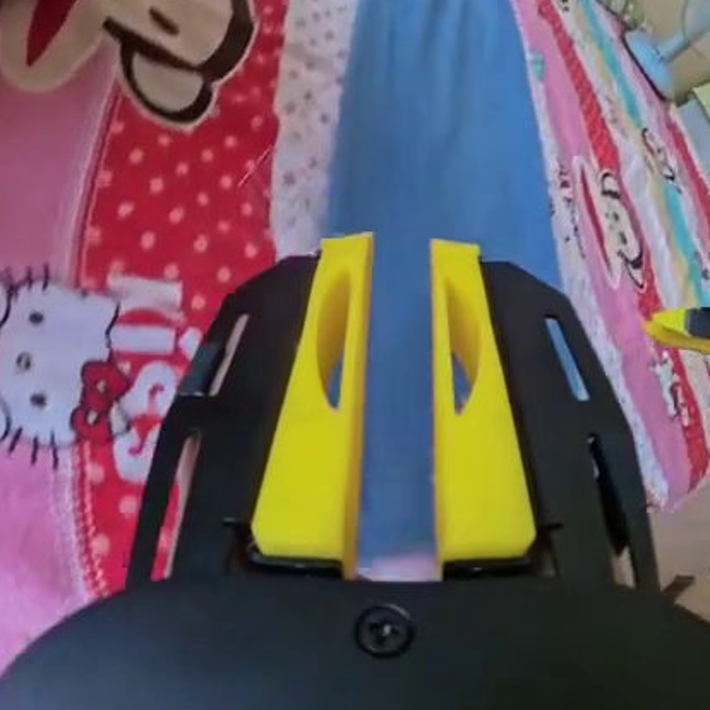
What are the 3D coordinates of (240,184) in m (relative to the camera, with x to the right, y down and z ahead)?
(-0.069, -0.098, 0.269)

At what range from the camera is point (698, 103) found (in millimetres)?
1628

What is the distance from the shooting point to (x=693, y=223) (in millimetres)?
817

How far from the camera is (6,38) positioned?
19.5 cm

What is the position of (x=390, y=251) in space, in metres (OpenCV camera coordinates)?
(0.023, -0.068, 0.316)

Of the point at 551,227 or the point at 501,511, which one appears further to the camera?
the point at 551,227

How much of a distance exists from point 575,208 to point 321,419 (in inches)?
20.42

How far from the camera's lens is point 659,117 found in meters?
0.940

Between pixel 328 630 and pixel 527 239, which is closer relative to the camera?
pixel 328 630

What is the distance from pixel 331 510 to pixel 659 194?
34.91 inches

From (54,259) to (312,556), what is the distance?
0.204m

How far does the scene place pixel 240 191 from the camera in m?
0.268

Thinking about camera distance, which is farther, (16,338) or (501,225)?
(501,225)

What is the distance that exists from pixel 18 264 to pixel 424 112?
0.319 m

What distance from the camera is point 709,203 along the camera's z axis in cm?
95.4

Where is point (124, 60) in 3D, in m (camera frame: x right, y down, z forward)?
(-0.142, -0.165, 0.234)

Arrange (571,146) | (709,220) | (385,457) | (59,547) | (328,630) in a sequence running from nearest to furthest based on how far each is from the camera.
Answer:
(328,630) → (59,547) → (385,457) → (571,146) → (709,220)

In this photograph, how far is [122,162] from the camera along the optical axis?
0.229 meters

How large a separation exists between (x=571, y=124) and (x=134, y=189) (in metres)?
0.577

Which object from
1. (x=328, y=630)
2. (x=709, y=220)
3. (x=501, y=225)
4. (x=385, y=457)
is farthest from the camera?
(x=709, y=220)

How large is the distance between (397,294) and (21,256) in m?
0.217

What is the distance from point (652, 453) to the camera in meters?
0.467

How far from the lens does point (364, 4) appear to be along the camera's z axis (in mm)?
360
